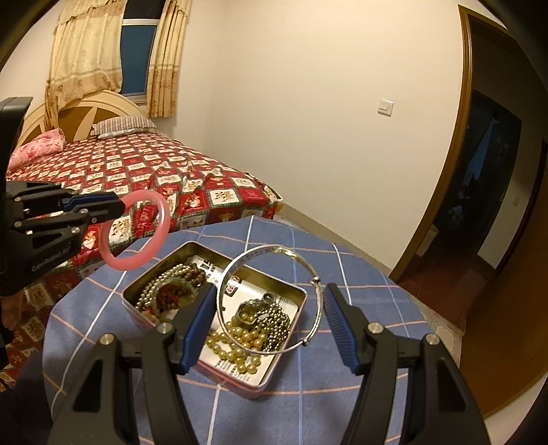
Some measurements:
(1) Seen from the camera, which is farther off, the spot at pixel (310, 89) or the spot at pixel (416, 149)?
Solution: spot at pixel (310, 89)
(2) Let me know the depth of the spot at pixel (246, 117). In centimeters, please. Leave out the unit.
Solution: 174.9
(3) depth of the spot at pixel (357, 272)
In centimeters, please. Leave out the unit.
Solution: 37.4
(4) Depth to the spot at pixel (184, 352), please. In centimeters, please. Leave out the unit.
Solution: 6.6
